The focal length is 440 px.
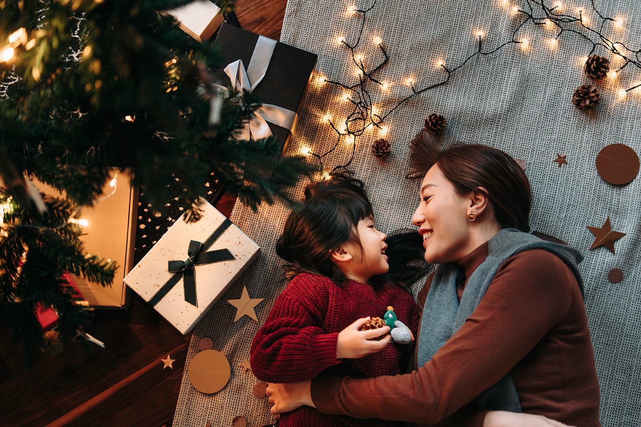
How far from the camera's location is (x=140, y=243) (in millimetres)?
1411

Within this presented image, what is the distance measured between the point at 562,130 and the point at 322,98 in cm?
79

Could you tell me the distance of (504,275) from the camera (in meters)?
1.05

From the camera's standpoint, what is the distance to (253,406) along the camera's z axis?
138cm

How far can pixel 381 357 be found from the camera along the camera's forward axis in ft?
3.99

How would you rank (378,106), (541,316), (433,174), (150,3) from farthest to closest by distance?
(378,106) → (433,174) → (541,316) → (150,3)

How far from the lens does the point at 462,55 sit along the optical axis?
1483 mm

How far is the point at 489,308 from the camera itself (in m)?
1.03

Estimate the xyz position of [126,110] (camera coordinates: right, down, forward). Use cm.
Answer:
(-31, -16, 71)

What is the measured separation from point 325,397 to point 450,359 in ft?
1.14

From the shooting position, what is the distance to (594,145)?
1415 millimetres

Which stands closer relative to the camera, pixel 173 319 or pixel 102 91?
pixel 102 91

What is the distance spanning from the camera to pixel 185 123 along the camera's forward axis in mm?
741

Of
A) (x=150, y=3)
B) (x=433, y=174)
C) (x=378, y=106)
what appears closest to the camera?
(x=150, y=3)

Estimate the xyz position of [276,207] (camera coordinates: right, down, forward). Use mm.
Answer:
(-148, -18, 1483)

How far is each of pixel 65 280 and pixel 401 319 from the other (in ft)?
2.90

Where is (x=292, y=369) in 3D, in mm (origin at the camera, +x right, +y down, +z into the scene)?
(-71, 400, 1136)

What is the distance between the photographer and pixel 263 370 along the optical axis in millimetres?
1173

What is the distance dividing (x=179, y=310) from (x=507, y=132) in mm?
1177

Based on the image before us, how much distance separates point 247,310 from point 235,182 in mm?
742

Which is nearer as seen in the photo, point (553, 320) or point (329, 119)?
point (553, 320)

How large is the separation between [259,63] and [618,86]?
116cm
